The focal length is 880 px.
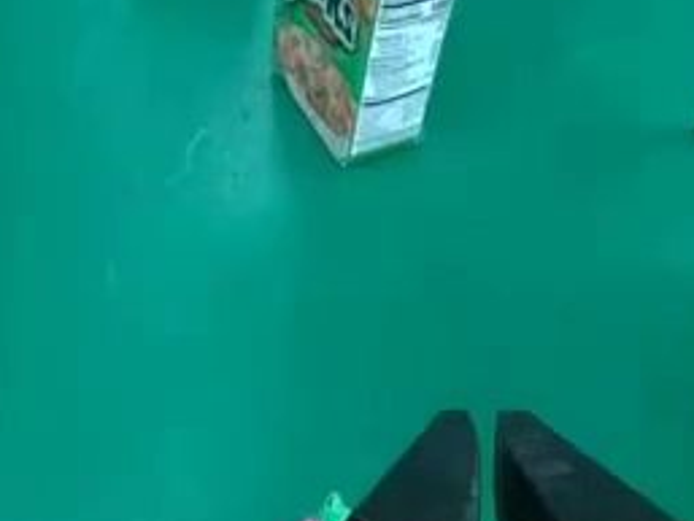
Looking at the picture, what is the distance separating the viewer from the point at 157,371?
0.340m

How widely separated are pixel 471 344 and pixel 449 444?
0.884ft

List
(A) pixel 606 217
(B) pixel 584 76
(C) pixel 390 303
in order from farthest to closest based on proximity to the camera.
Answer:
1. (B) pixel 584 76
2. (A) pixel 606 217
3. (C) pixel 390 303

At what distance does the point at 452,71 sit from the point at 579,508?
0.395m

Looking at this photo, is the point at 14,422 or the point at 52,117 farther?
the point at 52,117

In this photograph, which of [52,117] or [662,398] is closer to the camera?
[662,398]

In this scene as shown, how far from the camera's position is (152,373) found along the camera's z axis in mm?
339

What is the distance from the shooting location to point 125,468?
0.316 m

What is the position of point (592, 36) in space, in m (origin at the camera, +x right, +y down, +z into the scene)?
(0.134, -0.121, 0.476)

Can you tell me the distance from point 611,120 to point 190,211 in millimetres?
213

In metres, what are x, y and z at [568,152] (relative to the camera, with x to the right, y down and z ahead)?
(0.108, -0.052, 0.425)

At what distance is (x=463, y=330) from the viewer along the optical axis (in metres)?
0.361

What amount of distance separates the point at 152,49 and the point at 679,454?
0.304 metres

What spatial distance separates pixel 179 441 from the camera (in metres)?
0.324

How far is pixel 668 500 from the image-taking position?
324 millimetres

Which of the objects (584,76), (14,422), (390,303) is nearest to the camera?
(14,422)

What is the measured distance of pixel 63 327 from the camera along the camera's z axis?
0.348 metres

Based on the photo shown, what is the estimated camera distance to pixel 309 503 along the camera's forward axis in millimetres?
314

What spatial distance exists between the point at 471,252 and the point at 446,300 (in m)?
0.029

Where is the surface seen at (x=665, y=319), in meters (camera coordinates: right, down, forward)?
(0.139, 0.026, 0.372)

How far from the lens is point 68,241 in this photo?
0.371 m

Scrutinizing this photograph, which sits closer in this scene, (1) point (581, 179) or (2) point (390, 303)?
(2) point (390, 303)
